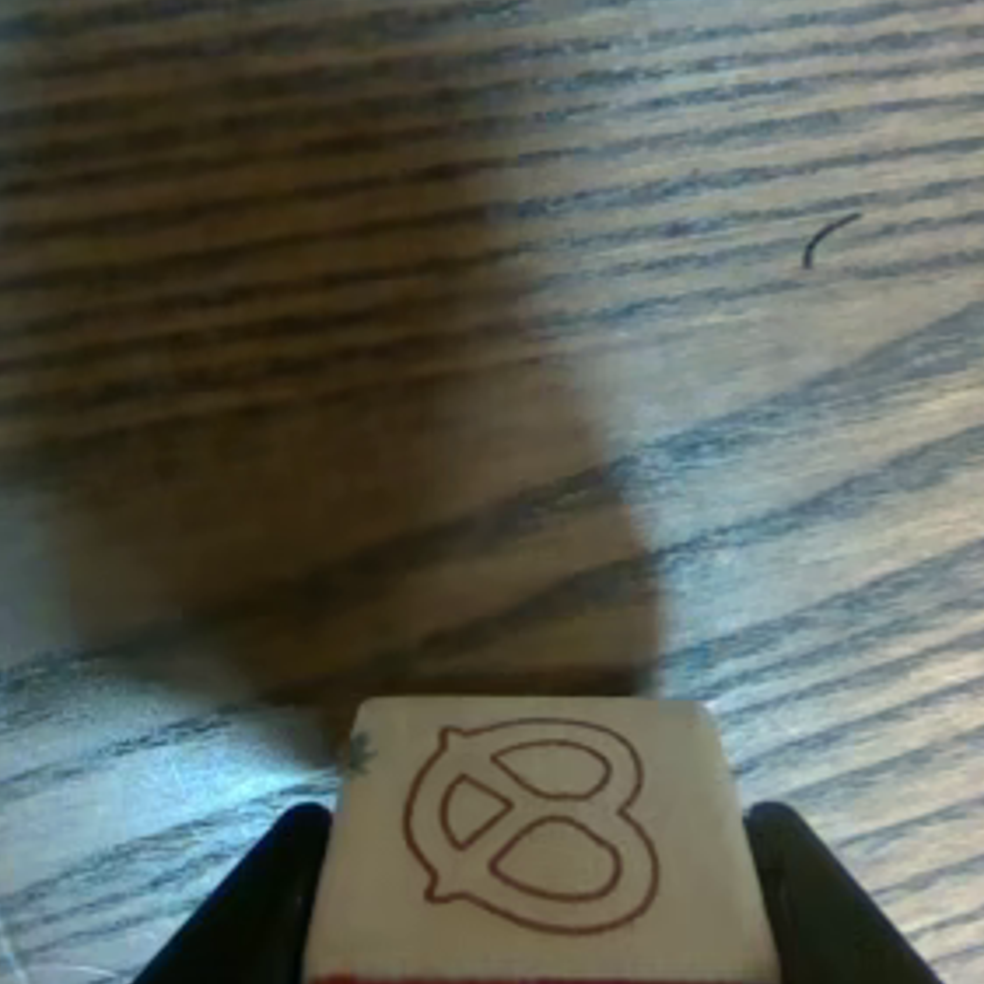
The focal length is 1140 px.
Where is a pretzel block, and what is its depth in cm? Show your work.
Location: (537, 929)
Edge pixels: (320, 894), (758, 894)
Size in pixels = 758 − 320 = 438 px
Real size ≈ 2.9 cm
Distance from the camera = focal length × real size ÷ size in pixels = 1140 × 2.9 ÷ 438 = 7.5 cm
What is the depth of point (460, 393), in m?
0.09
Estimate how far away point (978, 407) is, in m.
0.10
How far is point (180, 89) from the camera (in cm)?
8.1
